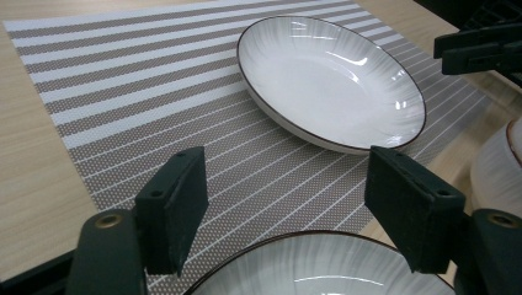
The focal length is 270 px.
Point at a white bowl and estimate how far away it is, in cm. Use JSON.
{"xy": [330, 86], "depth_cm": 27.3}
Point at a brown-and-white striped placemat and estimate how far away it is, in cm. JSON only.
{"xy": [133, 70], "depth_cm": 22.5}
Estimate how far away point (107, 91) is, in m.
0.20
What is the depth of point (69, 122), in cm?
18.1
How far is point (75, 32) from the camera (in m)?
0.24
